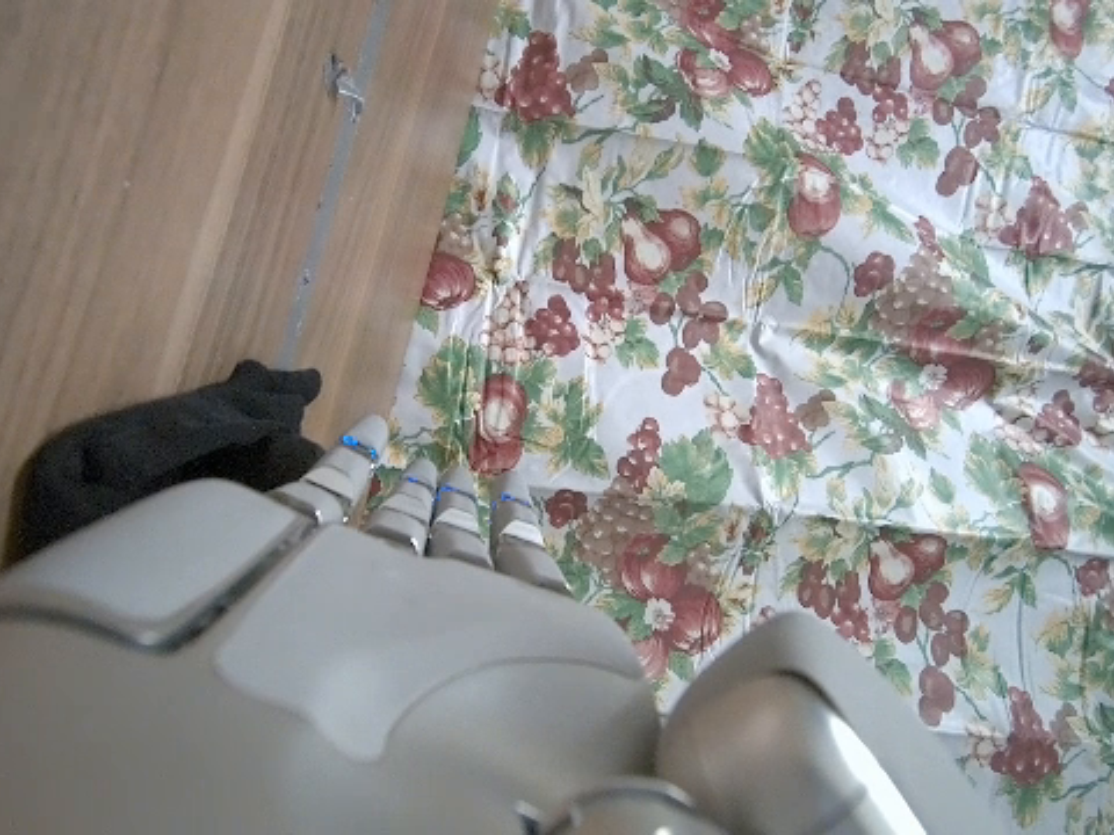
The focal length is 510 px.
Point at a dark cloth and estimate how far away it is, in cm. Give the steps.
Position in the image: (214, 432)
Edges: (20, 490), (302, 413)
Apparent size = sqrt((302 - 20)**2 + (490 - 413)**2) = 292 px
True size ~ 9.2 cm
Distance = focal length * true size / apparent size = 510 * 9.2 / 292 = 16.1 cm
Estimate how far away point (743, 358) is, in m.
0.57
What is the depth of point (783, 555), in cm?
53.8
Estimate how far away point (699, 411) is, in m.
0.55
